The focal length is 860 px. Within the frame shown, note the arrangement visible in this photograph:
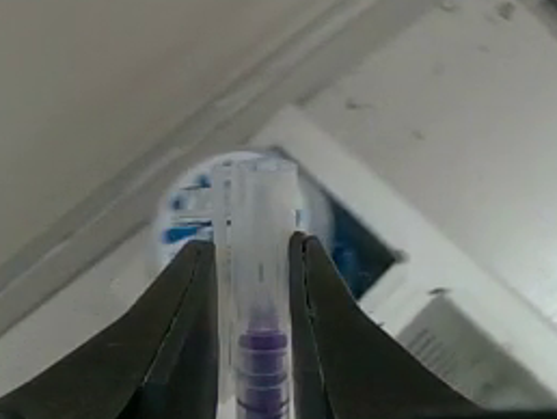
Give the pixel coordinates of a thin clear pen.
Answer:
(260, 400)

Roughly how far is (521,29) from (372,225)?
8.20 inches

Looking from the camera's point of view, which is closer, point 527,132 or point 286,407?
point 286,407

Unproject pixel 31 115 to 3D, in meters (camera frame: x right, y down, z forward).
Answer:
(-0.134, -0.051, 0.463)

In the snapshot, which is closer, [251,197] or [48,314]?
[251,197]

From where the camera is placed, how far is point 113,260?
1.699 ft

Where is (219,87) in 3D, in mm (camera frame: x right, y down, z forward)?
(-37, -77, 535)

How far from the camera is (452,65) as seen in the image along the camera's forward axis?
47.4 cm

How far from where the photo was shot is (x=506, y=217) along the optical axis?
1.420 ft

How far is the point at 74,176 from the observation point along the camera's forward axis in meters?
0.527

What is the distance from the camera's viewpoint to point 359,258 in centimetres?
31.9

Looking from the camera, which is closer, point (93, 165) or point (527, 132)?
point (527, 132)

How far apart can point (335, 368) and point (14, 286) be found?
1.594 ft

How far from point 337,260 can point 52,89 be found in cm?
21.7

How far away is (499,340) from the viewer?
290 millimetres

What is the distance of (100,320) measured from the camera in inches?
19.85

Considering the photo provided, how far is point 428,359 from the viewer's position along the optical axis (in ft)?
1.036

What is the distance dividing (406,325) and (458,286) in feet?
0.075
